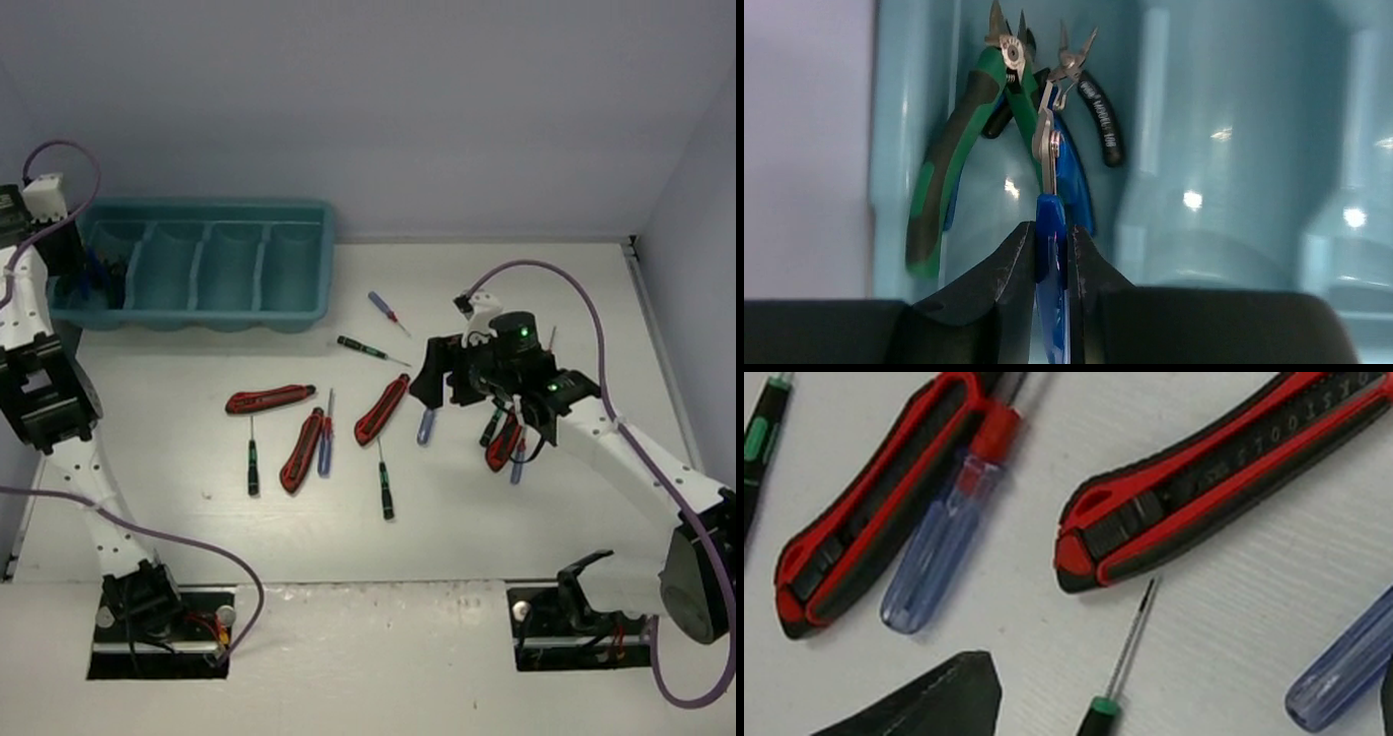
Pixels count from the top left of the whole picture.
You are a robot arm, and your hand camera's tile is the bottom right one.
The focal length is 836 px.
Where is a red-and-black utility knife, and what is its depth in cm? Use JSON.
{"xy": [1246, 453], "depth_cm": 28.7}
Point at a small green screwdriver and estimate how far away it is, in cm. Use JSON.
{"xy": [745, 464], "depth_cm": 38.3}
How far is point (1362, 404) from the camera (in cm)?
26.9
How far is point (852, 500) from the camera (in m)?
0.349
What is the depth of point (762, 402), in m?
0.383
